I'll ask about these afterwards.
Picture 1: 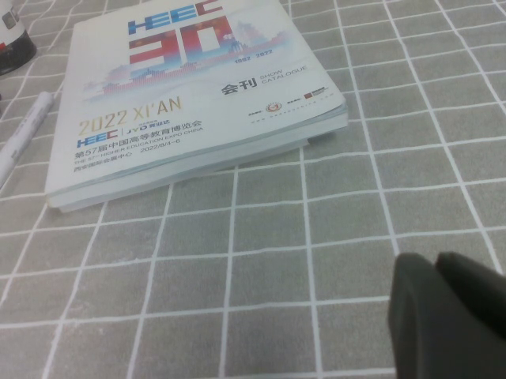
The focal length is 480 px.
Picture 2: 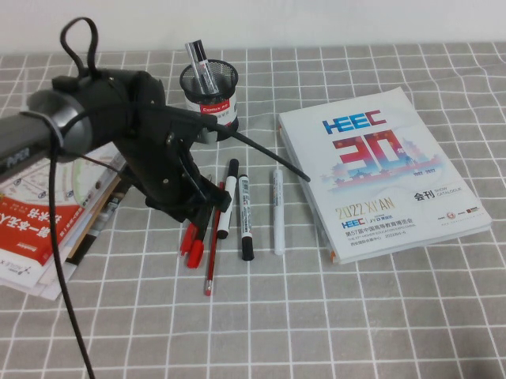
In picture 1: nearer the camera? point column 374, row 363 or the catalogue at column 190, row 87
Point column 374, row 363 is nearer the lens.
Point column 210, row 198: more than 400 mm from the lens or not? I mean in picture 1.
No.
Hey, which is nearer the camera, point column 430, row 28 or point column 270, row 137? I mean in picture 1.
Point column 270, row 137 is nearer the lens.
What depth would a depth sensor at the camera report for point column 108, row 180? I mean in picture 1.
321 mm.
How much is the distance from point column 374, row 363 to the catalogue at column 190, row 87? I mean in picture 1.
Best guess: 243 mm.
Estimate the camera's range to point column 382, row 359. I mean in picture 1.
216 mm, roughly.
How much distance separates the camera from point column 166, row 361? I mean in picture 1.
I'd say 239 mm.
